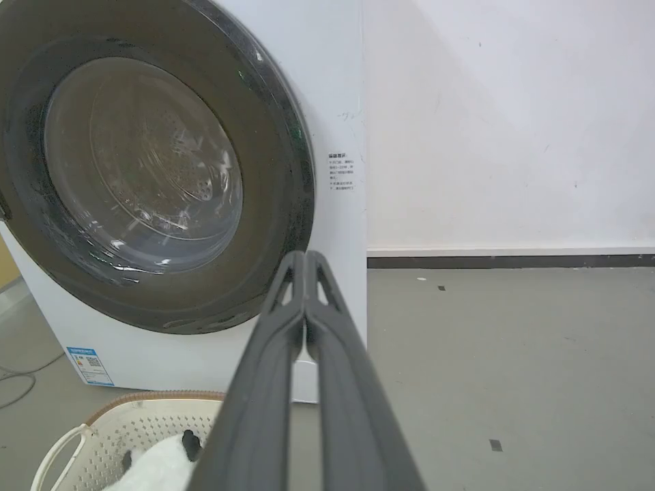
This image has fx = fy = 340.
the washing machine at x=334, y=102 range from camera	38.2 centimetres
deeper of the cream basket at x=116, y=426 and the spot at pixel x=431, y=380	the spot at pixel x=431, y=380
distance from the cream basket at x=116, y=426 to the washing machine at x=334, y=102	59.9 centimetres
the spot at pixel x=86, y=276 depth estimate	50.9 centimetres
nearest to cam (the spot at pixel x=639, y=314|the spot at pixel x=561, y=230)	the spot at pixel x=639, y=314
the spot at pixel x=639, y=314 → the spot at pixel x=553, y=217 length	30.7 centimetres
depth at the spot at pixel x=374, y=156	92.1 centimetres
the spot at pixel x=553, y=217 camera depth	97.4 centimetres
